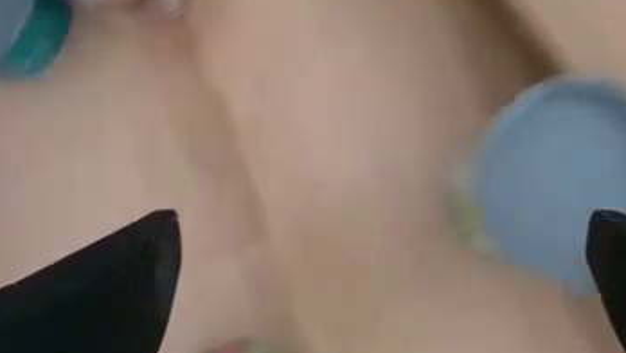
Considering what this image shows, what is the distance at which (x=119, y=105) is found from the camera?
27.4cm

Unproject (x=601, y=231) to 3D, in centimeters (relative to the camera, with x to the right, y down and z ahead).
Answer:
(5.1, 1.0, 10.2)

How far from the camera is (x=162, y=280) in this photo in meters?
0.099

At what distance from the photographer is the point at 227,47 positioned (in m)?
0.273

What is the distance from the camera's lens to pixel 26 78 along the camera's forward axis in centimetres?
27.8

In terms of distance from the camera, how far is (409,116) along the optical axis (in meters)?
0.264

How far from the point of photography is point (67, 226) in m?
0.271

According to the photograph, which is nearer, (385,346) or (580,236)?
(580,236)

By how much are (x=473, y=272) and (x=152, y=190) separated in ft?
0.488

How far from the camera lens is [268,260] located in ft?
0.864

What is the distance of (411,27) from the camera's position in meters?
0.267

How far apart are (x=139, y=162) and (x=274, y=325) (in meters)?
0.095

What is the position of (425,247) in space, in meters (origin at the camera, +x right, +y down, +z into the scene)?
(0.050, 0.031, 0.259)

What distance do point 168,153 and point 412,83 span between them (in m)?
0.117

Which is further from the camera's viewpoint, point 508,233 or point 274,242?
point 274,242

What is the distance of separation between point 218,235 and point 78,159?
0.245 feet

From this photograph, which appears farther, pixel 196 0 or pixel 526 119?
pixel 196 0

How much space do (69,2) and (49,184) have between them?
0.087m

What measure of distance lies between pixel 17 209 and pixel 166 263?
20.4 cm

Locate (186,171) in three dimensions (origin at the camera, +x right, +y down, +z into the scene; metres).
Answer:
(-0.057, -0.002, 0.269)

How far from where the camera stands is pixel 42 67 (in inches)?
10.84
